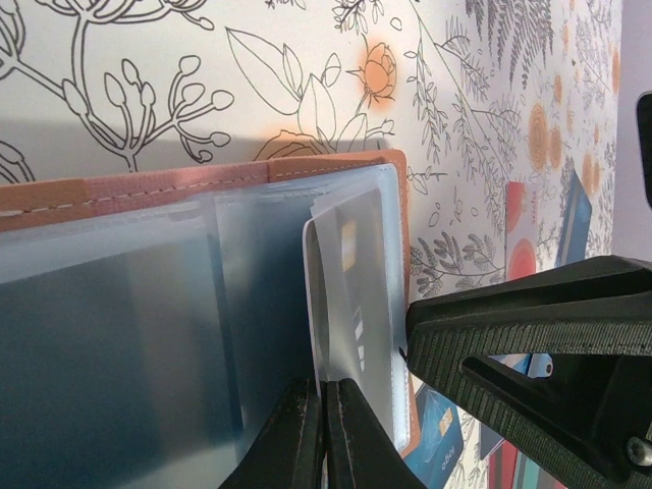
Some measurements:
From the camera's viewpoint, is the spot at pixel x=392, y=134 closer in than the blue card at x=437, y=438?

Yes.

